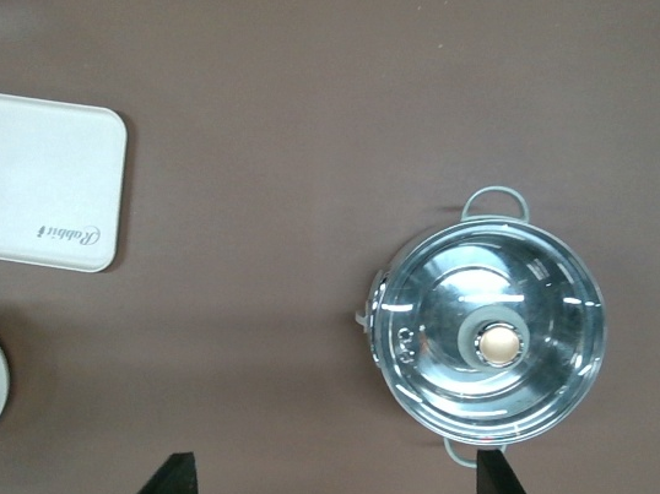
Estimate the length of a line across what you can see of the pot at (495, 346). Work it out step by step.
Actual size ≈ 23.8 cm
Edge pixels: (403, 408), (571, 250)
Size in the image = √((571 − 403)² + (408 − 250)²) = 231 px
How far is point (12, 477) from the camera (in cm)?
68.0
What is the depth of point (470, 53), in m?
0.601
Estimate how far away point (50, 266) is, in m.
0.649
